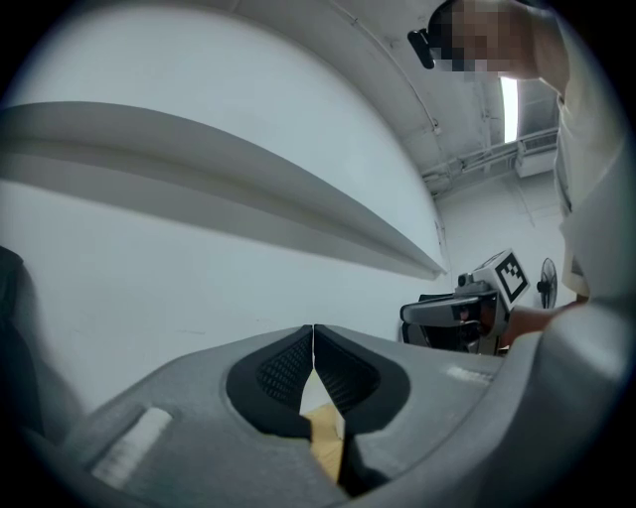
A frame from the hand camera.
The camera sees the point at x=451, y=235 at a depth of 233.1 centimeters.
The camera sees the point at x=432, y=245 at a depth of 135.9 centimeters.
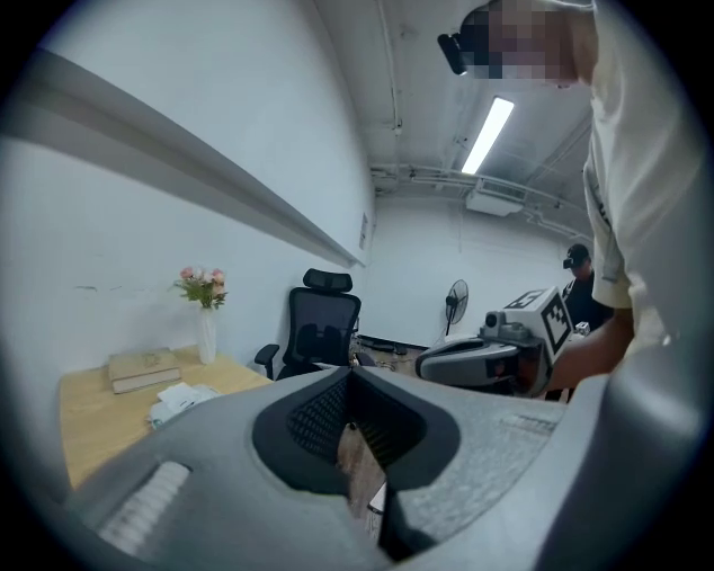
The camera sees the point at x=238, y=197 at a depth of 67.1 centimeters.
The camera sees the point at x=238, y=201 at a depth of 67.6 centimeters.
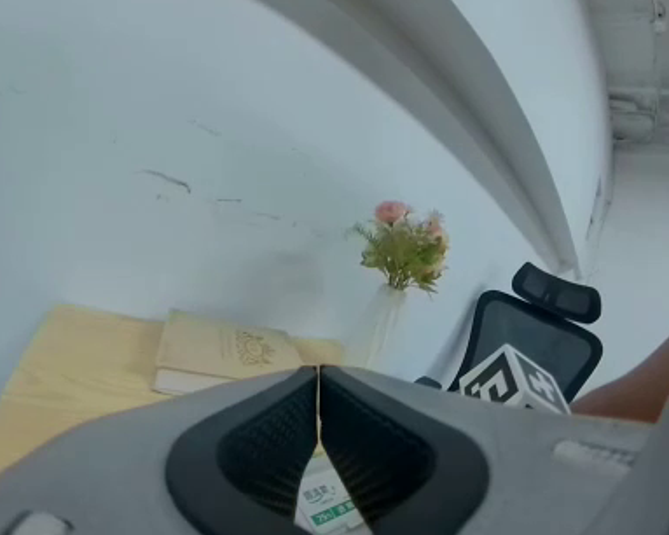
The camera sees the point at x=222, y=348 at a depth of 37.7 centimeters.
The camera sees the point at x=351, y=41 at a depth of 41.7 centimeters.
